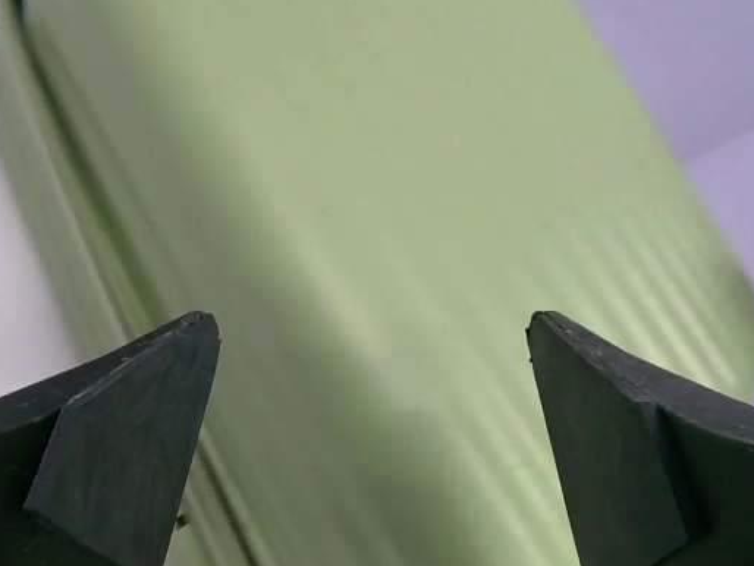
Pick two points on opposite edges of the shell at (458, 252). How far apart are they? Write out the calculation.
Actual size ≈ 47.3 cm
Endpoints: (37, 252), (734, 252)
Size in the image = 734 - 37 = 697 px
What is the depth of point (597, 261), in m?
0.30
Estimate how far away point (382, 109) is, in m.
0.25
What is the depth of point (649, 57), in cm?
73.5
